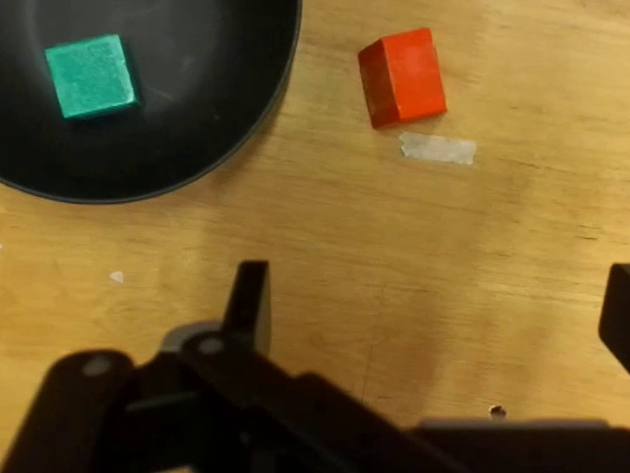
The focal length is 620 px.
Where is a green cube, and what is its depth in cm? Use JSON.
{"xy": [87, 62], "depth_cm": 29.8}
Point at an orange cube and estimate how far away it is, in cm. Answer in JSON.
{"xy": [399, 60], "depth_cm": 30.4}
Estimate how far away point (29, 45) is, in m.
0.319
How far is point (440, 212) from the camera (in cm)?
34.6
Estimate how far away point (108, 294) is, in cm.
34.1
